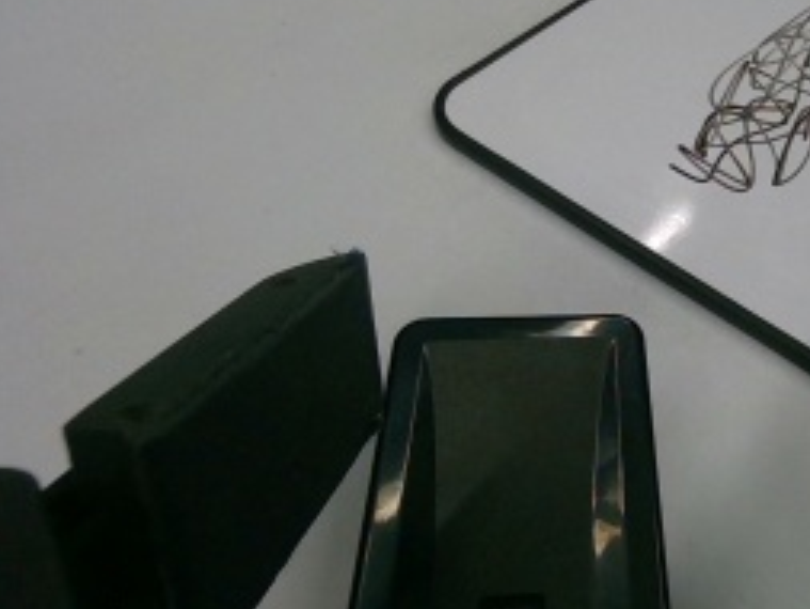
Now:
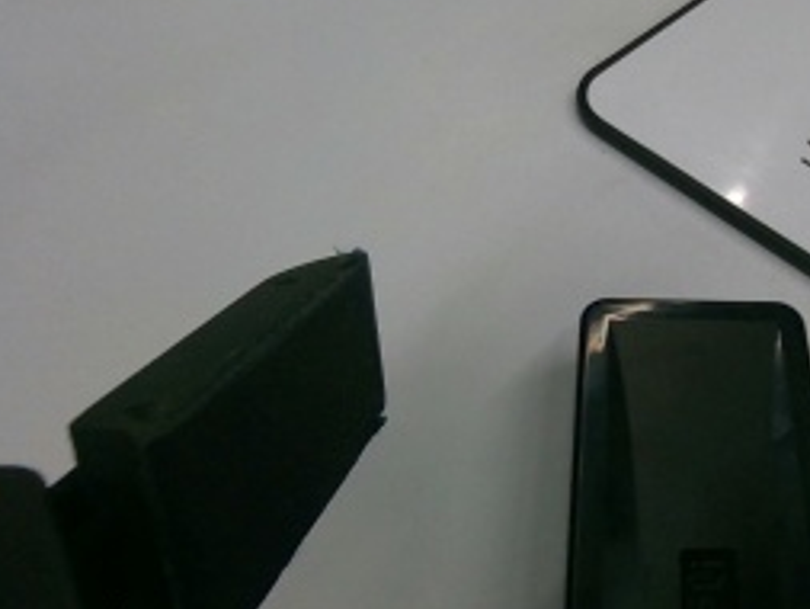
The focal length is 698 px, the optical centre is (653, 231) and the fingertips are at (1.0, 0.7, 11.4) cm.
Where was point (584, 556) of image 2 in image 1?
out of view
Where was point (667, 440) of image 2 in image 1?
[475, 475]
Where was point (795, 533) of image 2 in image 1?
[613, 573]
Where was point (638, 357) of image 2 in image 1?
[452, 382]
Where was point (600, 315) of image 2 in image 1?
[413, 338]
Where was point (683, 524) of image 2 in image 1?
[486, 567]
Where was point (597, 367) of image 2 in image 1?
[403, 395]
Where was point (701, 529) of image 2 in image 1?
[507, 573]
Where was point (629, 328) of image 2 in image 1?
[444, 350]
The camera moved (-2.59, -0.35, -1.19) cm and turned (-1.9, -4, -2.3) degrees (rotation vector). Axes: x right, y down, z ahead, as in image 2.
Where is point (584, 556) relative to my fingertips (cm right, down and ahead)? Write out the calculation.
Match in image 1: out of view, so can't triangulate
Estimated depth ≈ 12.0 cm
Right of the camera = (x - centre x) * depth / focal length = (584 - 653) * 12.0 / 698 = -1.2 cm
Down from the camera = (y - centre y) * depth / focal length = (556 - 231) * 12.0 / 698 = 5.6 cm
Offset = (right, down, depth) - fingertips = (-1.2, 5.6, 12.0) - (1.0, 0.7, 11.4) = (-2.2, 4.9, 0.6) cm
Between the fingers? no
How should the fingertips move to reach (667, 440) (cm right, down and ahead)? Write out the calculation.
Match in image 1: (475, 475)
Lens distortion: small
Corrected for the turn = (475, 475) rotated by (1.9, 4, 2.3) degrees = (519, 440)
Parallax in x = 519 - 667 = -148 px
Pixels from centre = 519 - 653 = -134 px
Depth = (focal length * move right - pixels from centre * move ahead) / parallax = (698 * (-2.59) - (-134) * (-1.19)) / (-148) = (-1807.82 - 159.46) / (-148) = -1967.28 / (-148) = 13.3 cm
Right of the camera = (x - centre x) * depth / focal length = (667 - 653) * 13.3 / 698 = 0.3 cm
Down from the camera = (y - centre y) * depth / focal length = (440 - 231) * 13.3 / 698 = 4.0 cm
Offset = (right, down, depth) - fingertips = (0.3, 4.0, 13.3) - (1.0, 0.7, 11.4) = (-0.7, 3.3, 1.9) cm
Between the fingers? no
